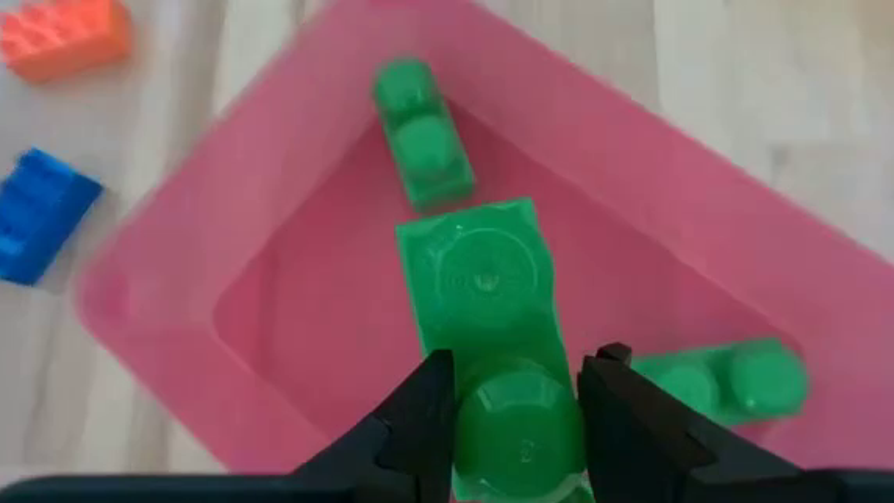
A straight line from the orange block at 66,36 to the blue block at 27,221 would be 108 mm long.
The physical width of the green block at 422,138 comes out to 28 mm.
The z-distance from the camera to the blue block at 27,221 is 249 mm.
